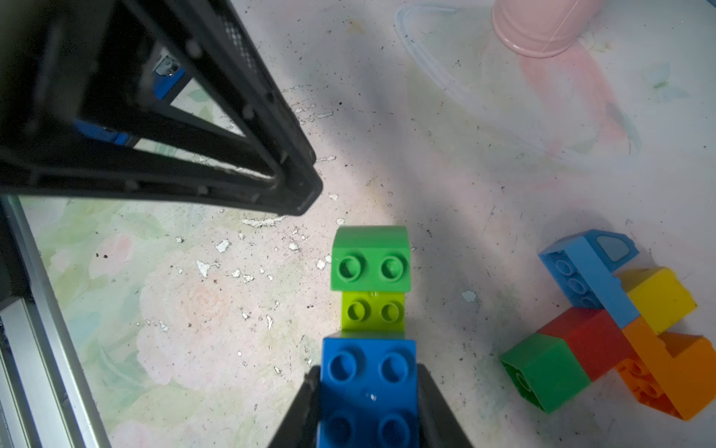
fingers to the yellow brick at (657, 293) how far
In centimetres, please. 24.2 cm.
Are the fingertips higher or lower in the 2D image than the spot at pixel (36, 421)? Higher.
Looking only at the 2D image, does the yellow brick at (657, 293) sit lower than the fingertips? No.
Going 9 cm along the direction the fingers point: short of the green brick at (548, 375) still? No.
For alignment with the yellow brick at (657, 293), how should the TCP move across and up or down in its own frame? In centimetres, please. 22.2 cm right; 3.5 cm down.
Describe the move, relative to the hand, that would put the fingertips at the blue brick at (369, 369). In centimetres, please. 0.2 cm right; 1.5 cm up; 0.8 cm back.
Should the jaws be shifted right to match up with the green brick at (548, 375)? Yes.
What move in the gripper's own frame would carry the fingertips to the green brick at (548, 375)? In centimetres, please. 13.0 cm right; 7.6 cm down; 5.5 cm forward.
